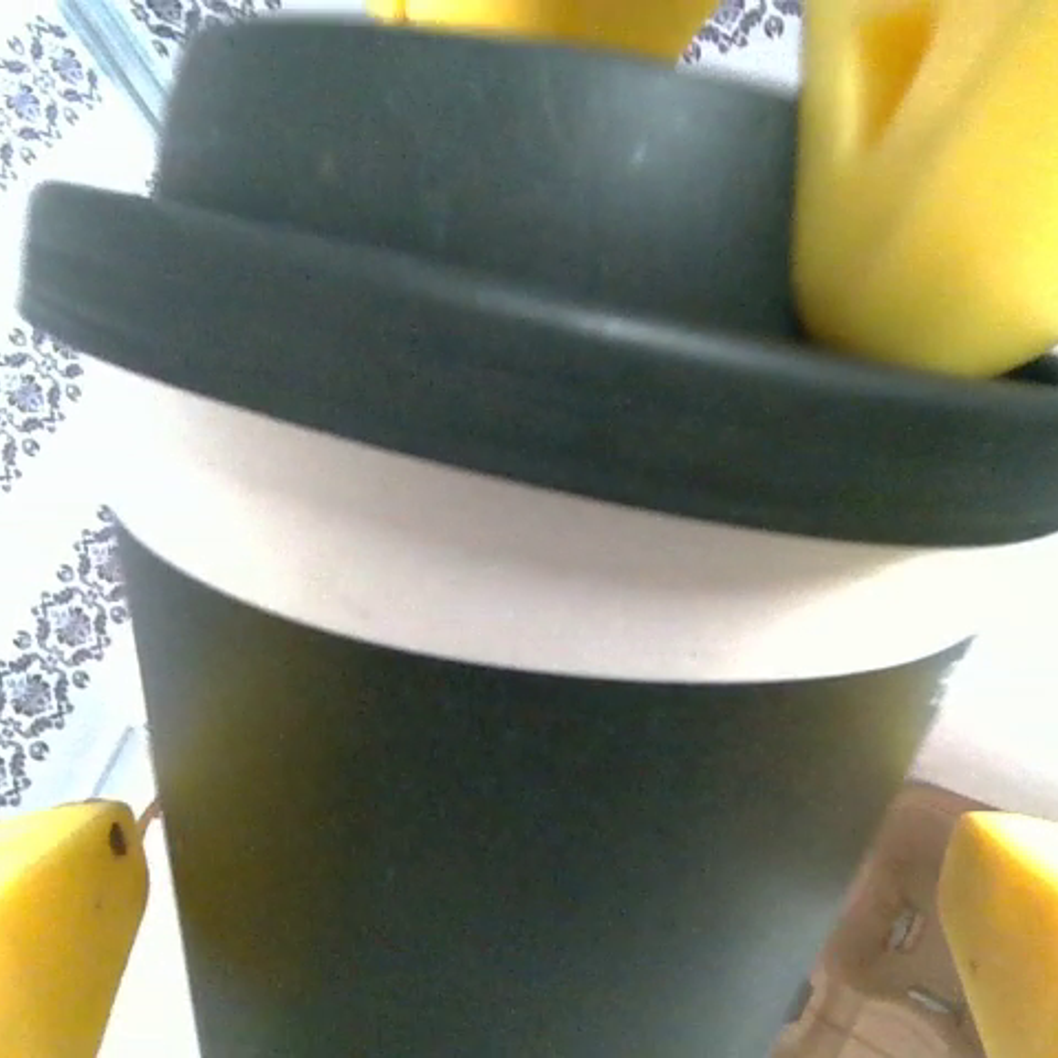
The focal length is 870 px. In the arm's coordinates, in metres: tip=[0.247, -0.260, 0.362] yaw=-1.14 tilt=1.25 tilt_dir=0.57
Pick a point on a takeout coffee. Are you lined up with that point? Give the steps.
Takeout coffee: pixel (527, 860)
Where the gripper would land if lowered straight down: (543, 852)
Error right in the image ≈ 0.010 m
Error up in the image ≈ -0.014 m
Image right, in the arm's axes = (cos(yaw), sin(yaw)) = (cos(-1.14), sin(-1.14)) = (0.418, -0.909)
Image up, in the arm's axes = (-sin(yaw), cos(yaw)) = (0.909, 0.418)
Move = error right × image right + error up × image up = 0.010 × (0.418, -0.909) + (-0.014) × (0.909, 0.418) = (-0.009, -0.015) m
Target = tip + move = (0.247, -0.260) + (-0.009, -0.015) = (0.238, -0.275) m
Distance to move = √((-0.009)² + (-0.015)²) = 0.017 m
Lined up (within 0.02 m)? 0.017 < 0.02, so yes
